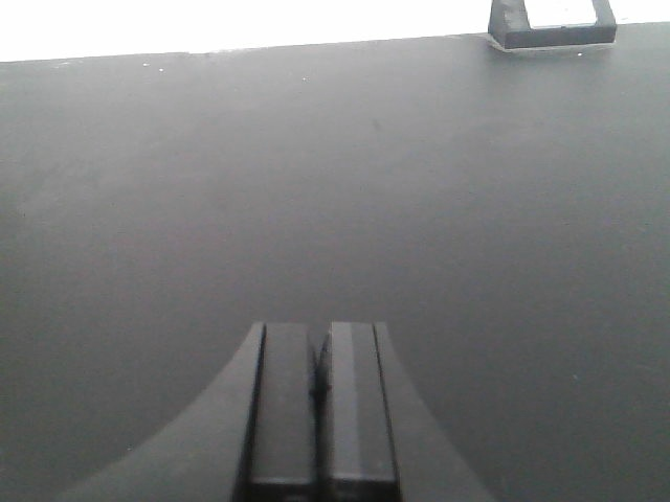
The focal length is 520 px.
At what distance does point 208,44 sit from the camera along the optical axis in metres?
0.862

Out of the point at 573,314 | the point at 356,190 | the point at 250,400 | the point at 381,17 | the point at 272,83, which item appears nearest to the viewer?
the point at 250,400

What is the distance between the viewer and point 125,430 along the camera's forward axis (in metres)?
0.249

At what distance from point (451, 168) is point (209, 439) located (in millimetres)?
409

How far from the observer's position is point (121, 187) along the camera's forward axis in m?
0.462

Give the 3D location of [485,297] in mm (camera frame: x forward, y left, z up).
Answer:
(315, -99, -42)

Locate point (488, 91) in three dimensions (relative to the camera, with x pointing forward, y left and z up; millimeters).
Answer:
(601, -191, 158)

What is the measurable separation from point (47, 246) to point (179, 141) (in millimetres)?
191

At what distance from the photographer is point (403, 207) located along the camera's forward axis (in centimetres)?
40.7

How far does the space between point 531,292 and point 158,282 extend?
239mm

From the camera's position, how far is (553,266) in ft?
1.107

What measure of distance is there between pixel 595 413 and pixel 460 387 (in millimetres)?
61

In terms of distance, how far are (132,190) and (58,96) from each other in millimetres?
316

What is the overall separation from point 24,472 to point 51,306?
0.122 m

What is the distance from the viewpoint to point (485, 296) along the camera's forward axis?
0.316 metres

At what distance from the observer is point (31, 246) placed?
392mm

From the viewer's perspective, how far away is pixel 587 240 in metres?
0.359

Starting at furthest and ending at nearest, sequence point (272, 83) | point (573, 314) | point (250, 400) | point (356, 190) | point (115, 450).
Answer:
point (272, 83) > point (356, 190) > point (573, 314) > point (115, 450) > point (250, 400)

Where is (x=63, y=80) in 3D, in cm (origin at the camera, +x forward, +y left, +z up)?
(73.9, 36.8, 21.1)

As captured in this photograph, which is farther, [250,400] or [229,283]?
[229,283]

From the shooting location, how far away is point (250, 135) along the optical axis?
0.544 m

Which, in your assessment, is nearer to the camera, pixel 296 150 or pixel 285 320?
pixel 285 320
